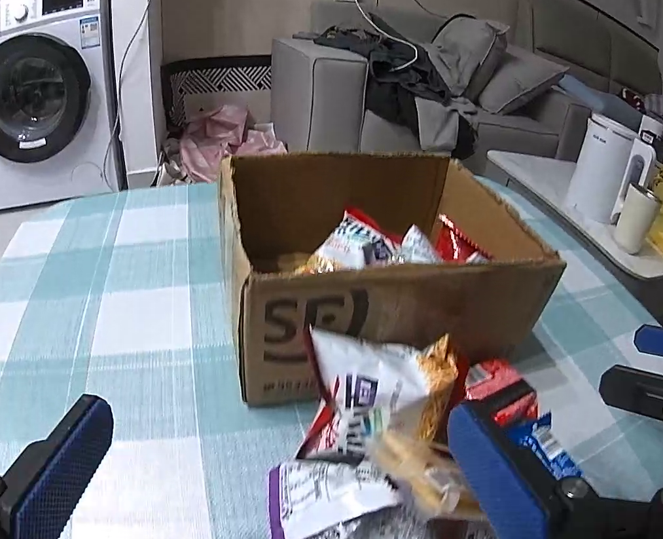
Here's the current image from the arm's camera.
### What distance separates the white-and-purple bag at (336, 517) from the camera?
About 0.181 metres.

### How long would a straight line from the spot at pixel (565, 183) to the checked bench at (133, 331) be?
About 1.304 metres.

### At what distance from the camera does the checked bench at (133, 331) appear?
About 0.333 metres.

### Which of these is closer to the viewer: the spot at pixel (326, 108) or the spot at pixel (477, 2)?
The spot at pixel (326, 108).

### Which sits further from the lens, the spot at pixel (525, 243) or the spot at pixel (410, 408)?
The spot at pixel (525, 243).

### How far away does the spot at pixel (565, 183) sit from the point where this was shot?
About 1.151 metres.

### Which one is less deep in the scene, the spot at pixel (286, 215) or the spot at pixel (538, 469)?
The spot at pixel (538, 469).

